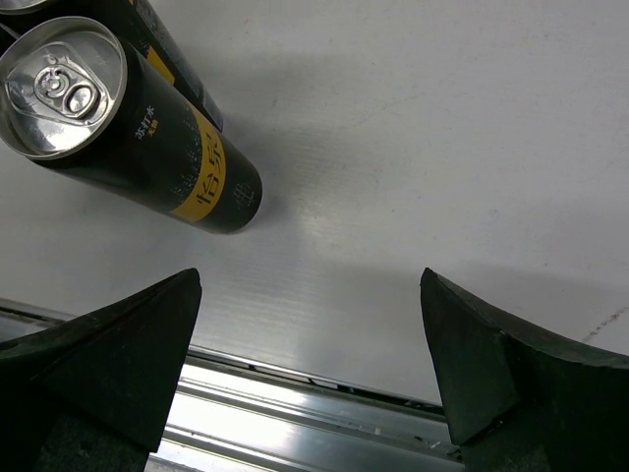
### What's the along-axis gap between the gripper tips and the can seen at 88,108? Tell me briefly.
3.5 centimetres ahead.

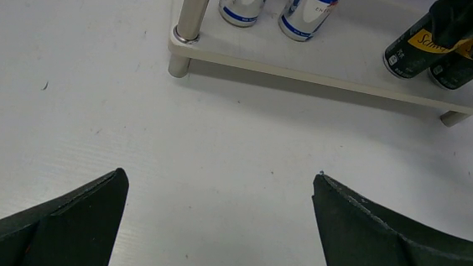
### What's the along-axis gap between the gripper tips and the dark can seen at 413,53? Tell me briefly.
27.8 centimetres ahead.

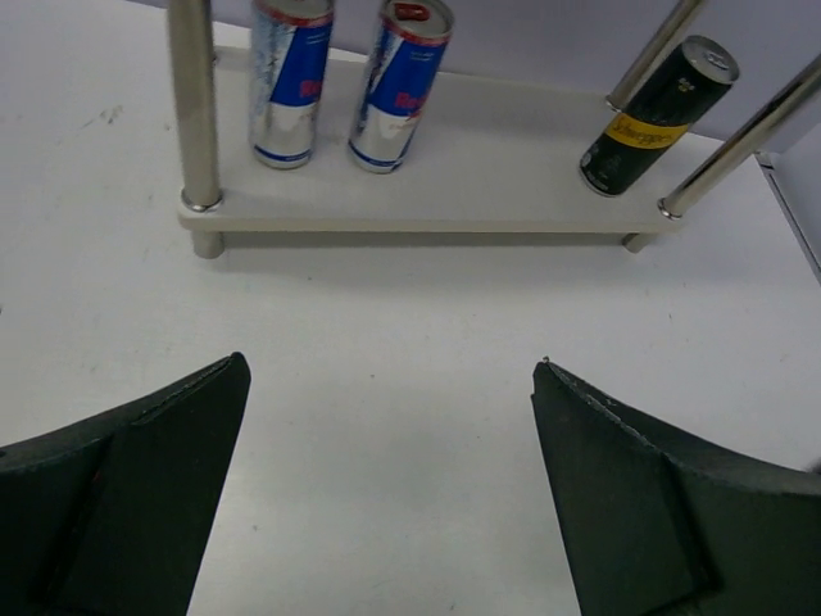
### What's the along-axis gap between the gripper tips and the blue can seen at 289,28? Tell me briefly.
24.7 centimetres ahead.

